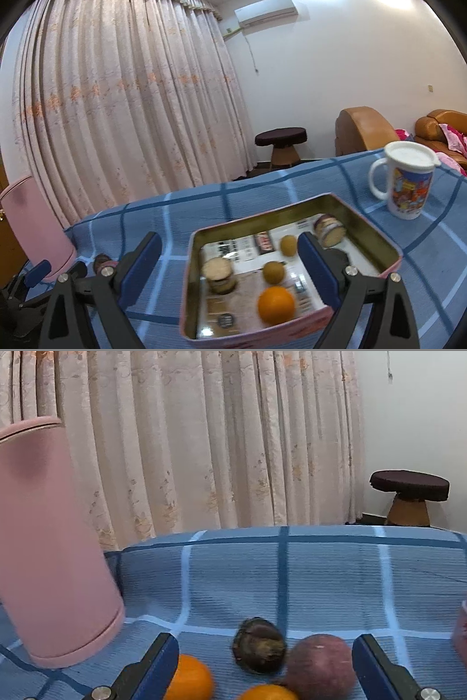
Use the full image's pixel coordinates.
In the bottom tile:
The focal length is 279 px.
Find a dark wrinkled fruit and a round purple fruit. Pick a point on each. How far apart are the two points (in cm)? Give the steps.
Dark wrinkled fruit: pixel (259, 652), depth ≈ 19.8 cm
Round purple fruit: pixel (320, 675), depth ≈ 15.2 cm
Offset in the image plane ≈ 3.6 cm
Depth offset = 19.8 − 15.2 = 4.6 cm
Straight-line distance = √(offset in the image plane² + depth offset²) = √(3.6² + 4.6²) = 5.8 cm
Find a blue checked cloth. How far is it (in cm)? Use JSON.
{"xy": [306, 578], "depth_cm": 27.0}
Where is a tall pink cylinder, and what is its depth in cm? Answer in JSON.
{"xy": [44, 546], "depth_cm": 18.1}
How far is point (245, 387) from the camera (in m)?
1.066
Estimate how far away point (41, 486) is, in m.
0.169
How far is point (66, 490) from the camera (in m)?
0.196
